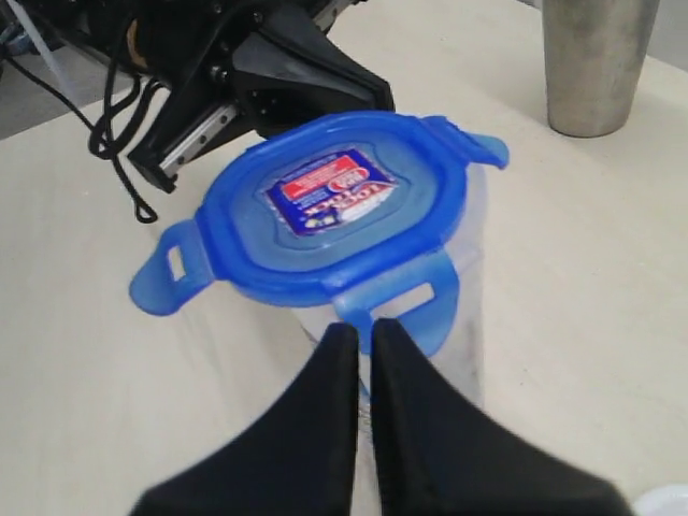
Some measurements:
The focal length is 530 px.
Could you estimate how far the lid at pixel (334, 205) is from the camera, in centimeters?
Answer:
Somewhere near 15.9 cm.
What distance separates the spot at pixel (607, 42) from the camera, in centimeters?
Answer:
35.9 cm from the camera.
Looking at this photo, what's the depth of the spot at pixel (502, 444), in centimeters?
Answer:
About 6.7 cm from the camera.
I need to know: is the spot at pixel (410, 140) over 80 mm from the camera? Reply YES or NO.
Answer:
YES
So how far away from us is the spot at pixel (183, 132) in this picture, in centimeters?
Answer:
It's 23.9 cm away.
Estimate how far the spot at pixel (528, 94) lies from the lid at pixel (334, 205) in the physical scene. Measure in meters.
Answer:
approx 0.398 m
